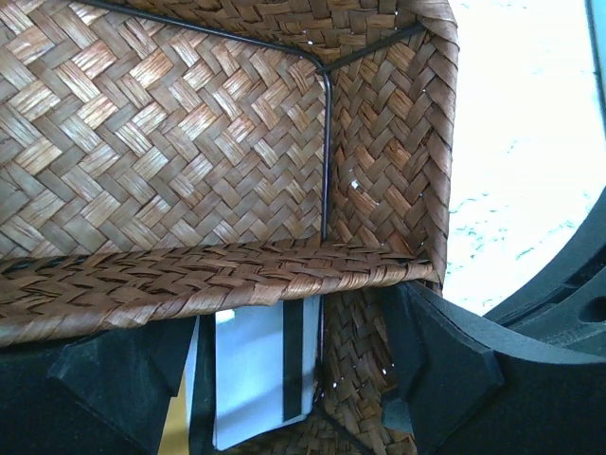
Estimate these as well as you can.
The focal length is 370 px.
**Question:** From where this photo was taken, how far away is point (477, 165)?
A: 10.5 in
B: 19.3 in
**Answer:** A: 10.5 in

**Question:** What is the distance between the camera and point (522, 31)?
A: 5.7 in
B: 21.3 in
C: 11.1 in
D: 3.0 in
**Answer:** C: 11.1 in

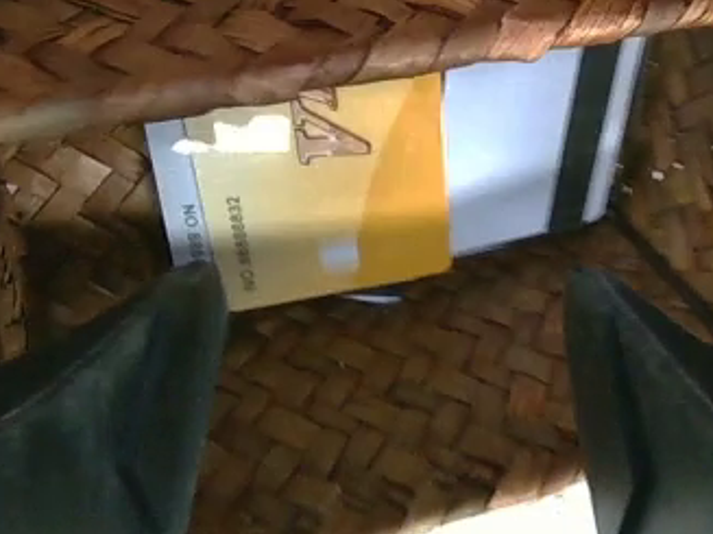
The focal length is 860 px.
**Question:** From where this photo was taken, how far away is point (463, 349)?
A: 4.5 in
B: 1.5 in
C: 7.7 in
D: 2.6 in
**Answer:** C: 7.7 in

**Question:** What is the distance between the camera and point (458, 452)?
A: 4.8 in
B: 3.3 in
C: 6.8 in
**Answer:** C: 6.8 in

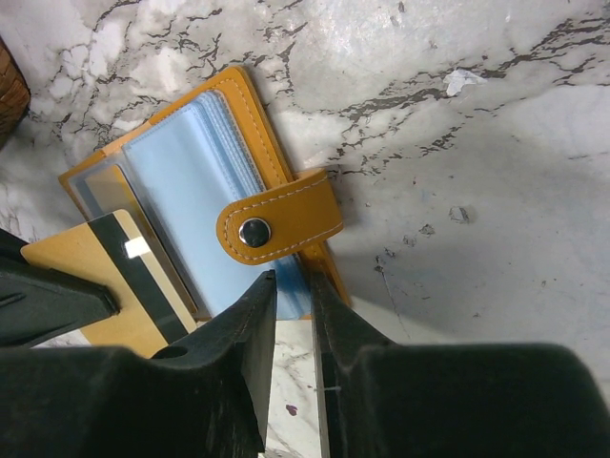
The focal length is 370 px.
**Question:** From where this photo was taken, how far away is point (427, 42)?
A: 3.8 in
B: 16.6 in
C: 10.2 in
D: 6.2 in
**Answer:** A: 3.8 in

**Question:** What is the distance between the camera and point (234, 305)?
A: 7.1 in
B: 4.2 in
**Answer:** B: 4.2 in

